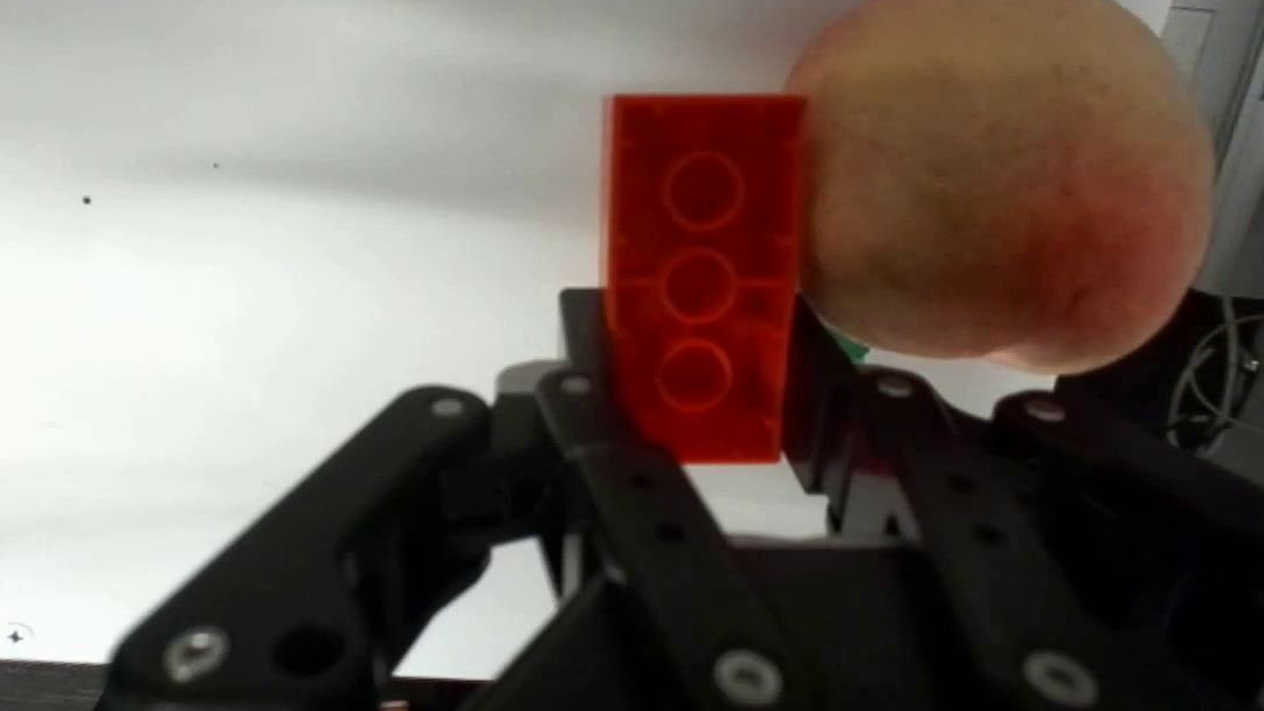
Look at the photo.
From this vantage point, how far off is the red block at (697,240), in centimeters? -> about 14.3cm
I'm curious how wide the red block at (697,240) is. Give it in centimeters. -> about 3.3cm
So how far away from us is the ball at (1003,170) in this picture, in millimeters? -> about 131mm
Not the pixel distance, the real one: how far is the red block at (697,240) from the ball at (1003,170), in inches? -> about 1.8in
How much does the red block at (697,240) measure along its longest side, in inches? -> about 2.4in
